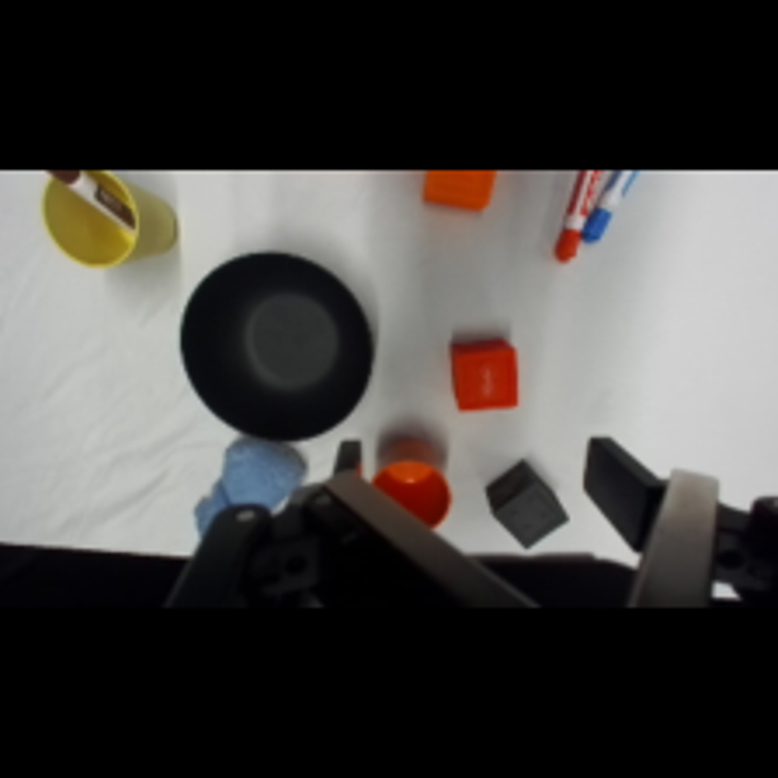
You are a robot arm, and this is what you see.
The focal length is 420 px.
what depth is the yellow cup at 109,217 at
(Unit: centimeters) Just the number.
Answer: 36.6
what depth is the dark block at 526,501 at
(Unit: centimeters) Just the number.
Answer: 43.6
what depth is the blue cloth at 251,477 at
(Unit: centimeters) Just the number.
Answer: 43.5
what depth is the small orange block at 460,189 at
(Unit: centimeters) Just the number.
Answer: 37.0
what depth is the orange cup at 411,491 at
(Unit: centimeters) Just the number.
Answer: 46.0
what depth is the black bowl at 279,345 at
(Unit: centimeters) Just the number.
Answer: 44.4
